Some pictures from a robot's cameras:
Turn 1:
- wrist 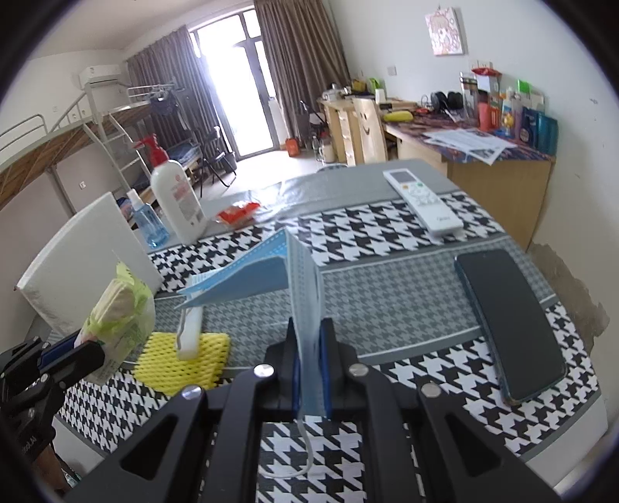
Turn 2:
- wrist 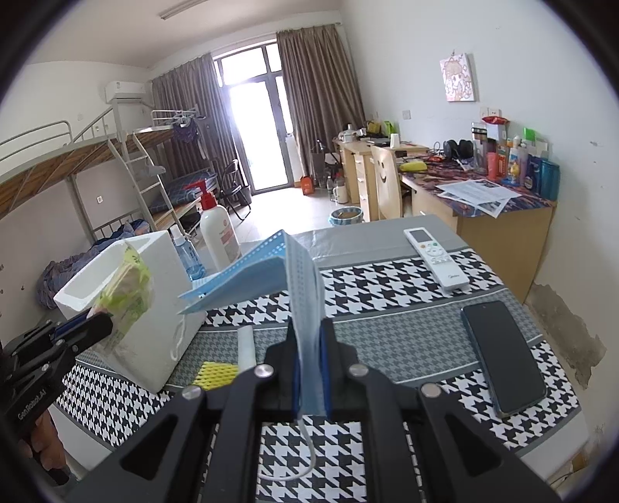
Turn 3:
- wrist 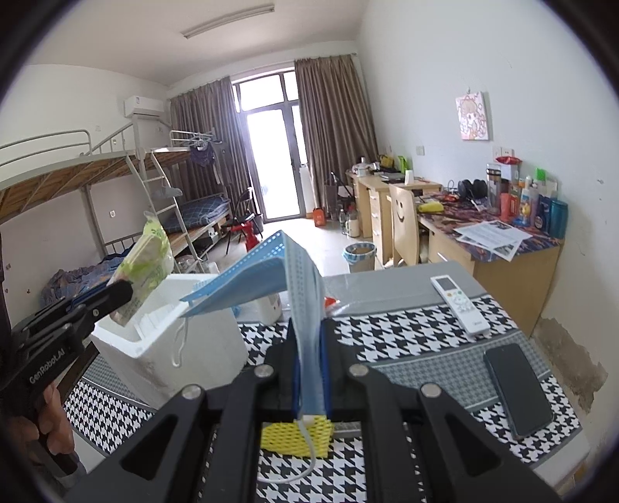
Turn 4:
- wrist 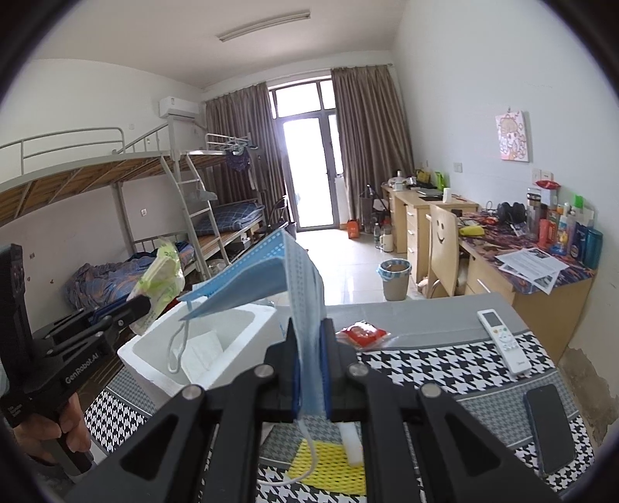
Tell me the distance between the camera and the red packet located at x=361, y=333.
434 mm.
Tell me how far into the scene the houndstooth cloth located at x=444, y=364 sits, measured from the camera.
342 mm.
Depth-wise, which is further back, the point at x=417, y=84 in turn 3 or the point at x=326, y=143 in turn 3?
The point at x=326, y=143 in turn 3.
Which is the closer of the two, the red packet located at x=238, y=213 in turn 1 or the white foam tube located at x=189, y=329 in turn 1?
The white foam tube.
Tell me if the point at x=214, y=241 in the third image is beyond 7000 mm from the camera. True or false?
False.
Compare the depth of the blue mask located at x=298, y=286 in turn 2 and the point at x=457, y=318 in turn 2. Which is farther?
The point at x=457, y=318 in turn 2.
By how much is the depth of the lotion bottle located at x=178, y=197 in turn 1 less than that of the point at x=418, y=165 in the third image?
1700 mm.
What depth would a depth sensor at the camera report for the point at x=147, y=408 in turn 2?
222 mm.
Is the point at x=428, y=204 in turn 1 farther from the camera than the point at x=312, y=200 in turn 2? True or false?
False.
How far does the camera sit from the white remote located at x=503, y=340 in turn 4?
319 mm.
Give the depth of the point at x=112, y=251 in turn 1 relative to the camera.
222 mm.
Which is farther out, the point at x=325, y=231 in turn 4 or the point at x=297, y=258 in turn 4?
The point at x=325, y=231 in turn 4.
